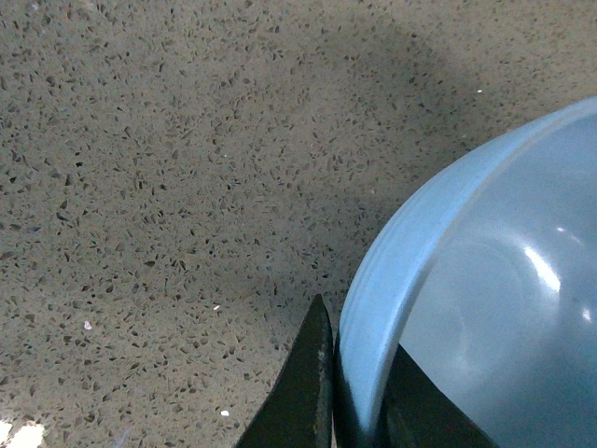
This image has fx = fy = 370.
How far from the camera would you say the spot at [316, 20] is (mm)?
148
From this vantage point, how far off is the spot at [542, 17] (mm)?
184
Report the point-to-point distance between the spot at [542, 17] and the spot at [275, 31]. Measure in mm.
140
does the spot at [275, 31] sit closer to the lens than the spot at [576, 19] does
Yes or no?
yes
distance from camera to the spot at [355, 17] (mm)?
154
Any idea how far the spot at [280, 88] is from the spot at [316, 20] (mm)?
35
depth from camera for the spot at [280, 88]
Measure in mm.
140
